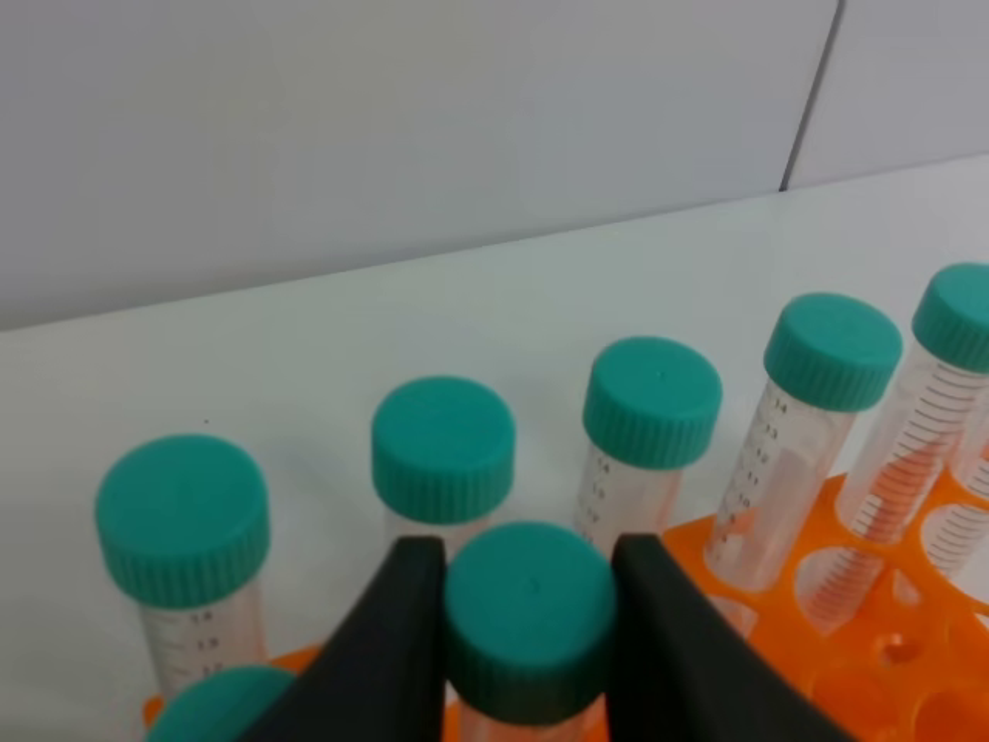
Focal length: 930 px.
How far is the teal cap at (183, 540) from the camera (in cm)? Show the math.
Actual size ~ 2.4 cm
Edges: (174, 436), (190, 607)
Size in pixels = sqrt((190 - 174)**2 + (607 - 436)**2) = 172 px
Depth = focal length * actual size / size in pixels = 930 * 2.4 / 172 = 13.0 cm
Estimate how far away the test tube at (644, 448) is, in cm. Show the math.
Actual size ~ 1.7 cm
Edges: (588, 435), (693, 461)
Size in pixels = sqrt((693 - 588)**2 + (461 - 435)**2) = 108 px
Depth = focal length * actual size / size in pixels = 930 * 1.7 / 108 = 14.6 cm
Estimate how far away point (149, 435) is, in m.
0.30
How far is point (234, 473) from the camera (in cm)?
13.0
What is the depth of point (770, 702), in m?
0.08
